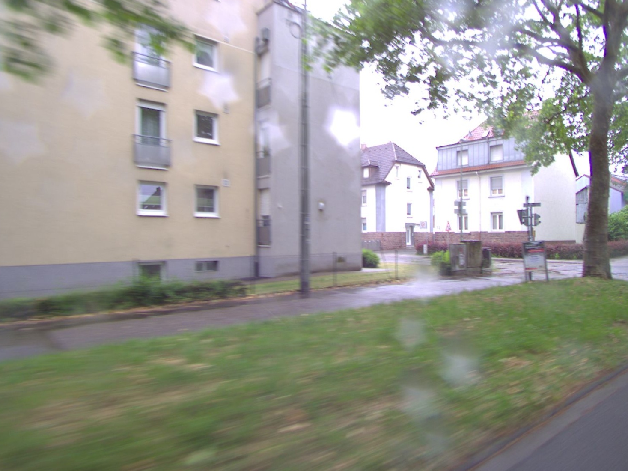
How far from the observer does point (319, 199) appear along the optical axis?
59.5 ft

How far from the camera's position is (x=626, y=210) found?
42.5 metres

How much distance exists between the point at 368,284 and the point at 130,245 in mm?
8164

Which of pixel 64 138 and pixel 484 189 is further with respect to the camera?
pixel 484 189

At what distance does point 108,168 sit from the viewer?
14.3 metres

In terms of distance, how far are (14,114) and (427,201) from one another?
45.2 meters

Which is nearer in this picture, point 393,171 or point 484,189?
point 484,189

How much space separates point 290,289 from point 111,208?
6.61 metres

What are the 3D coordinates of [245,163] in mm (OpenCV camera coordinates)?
(-2769, -2818, 17378)

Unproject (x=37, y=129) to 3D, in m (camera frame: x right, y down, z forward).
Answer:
(-8.26, -3.05, 13.11)

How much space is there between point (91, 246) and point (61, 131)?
3.54m

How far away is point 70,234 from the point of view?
1362cm

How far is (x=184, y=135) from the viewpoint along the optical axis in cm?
1583

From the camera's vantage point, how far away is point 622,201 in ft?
159

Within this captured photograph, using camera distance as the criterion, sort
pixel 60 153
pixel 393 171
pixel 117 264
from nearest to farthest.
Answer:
1. pixel 60 153
2. pixel 117 264
3. pixel 393 171

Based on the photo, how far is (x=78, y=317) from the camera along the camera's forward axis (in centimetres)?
889

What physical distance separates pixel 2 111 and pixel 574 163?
43247 millimetres

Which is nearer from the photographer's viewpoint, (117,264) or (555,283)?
(555,283)

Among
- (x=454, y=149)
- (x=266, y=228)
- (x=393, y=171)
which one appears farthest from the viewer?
(x=393, y=171)

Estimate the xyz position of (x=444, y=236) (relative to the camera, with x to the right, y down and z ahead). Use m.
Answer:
(12.57, 0.08, 40.23)

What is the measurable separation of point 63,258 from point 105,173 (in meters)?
2.88

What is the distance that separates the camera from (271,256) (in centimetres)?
1696

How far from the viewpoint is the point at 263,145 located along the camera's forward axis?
701 inches
